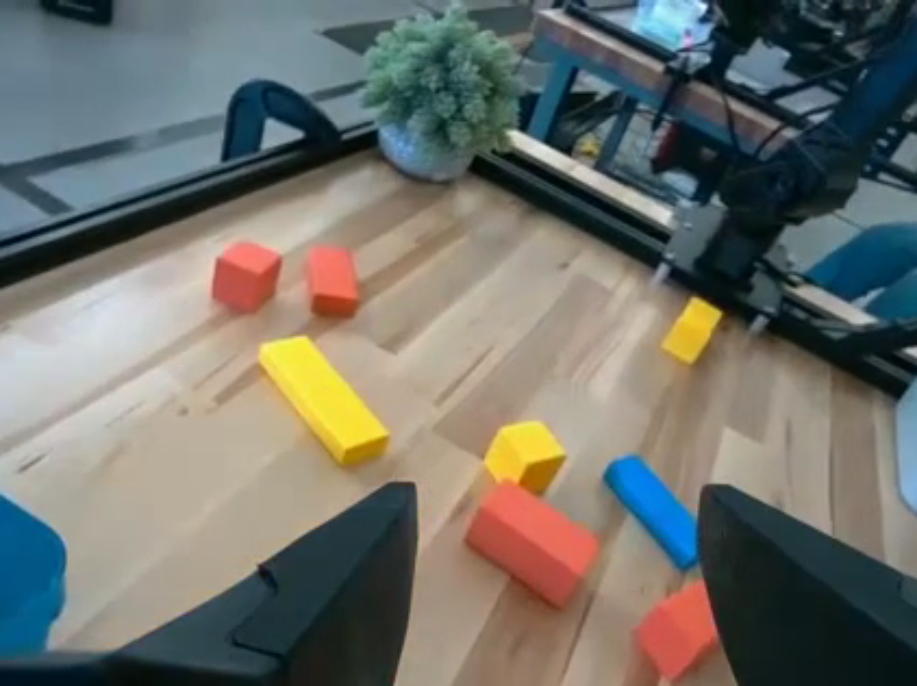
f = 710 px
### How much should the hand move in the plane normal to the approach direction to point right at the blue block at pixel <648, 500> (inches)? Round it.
right by 3 and down by 6

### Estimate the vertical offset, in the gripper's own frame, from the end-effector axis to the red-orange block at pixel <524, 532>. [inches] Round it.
down by 5

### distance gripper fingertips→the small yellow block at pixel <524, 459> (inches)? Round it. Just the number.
11

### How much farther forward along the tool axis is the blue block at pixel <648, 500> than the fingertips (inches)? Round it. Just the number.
11

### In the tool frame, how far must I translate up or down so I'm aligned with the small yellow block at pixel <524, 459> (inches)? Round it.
down by 4

